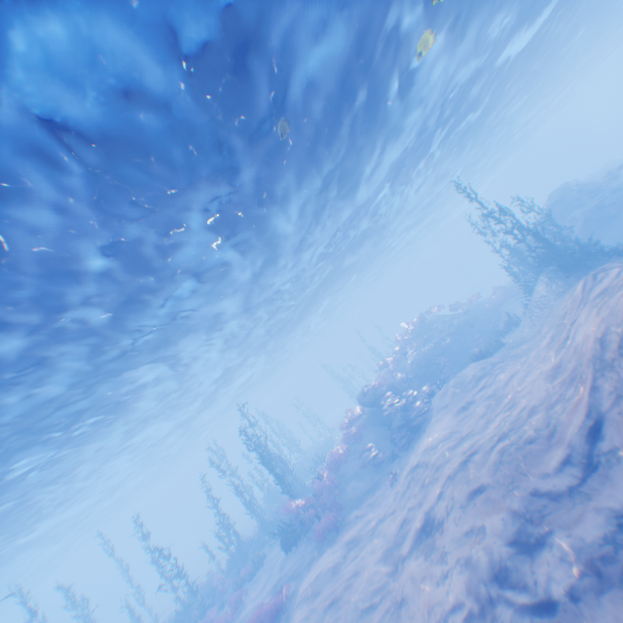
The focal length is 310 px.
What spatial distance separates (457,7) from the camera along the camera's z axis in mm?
11953

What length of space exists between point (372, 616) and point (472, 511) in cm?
420

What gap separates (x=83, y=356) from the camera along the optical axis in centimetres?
1259

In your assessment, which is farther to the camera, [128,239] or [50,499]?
[50,499]

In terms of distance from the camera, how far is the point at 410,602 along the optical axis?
7422mm

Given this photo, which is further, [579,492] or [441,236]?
[441,236]

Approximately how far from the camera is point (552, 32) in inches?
830

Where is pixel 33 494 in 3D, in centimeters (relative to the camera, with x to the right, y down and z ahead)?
(-1821, 1202, 2041)

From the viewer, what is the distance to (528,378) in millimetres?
10273

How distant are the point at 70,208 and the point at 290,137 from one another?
723 cm

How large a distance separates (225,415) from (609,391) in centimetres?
5400

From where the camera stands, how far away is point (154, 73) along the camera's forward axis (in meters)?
6.63

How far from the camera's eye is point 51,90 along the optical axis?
18.7ft

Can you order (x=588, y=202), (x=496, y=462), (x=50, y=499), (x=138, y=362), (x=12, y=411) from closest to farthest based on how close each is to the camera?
(x=496, y=462) → (x=12, y=411) → (x=138, y=362) → (x=588, y=202) → (x=50, y=499)

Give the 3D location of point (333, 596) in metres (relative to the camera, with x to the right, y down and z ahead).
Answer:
(0.72, 9.35, 10.23)

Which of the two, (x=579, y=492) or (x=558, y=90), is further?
(x=558, y=90)

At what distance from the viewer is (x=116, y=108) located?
21.8 feet

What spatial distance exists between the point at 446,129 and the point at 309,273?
13.7 metres

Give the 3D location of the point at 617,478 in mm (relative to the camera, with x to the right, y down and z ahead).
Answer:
(5233, 2853, 5324)

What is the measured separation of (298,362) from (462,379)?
55.7m

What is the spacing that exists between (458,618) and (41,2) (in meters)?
12.7

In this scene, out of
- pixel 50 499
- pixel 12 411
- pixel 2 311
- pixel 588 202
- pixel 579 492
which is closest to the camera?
pixel 579 492

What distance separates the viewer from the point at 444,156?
2575 centimetres
